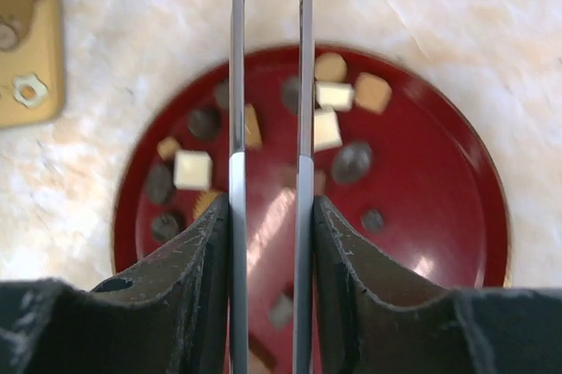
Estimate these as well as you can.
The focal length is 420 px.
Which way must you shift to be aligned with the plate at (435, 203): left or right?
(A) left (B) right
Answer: B
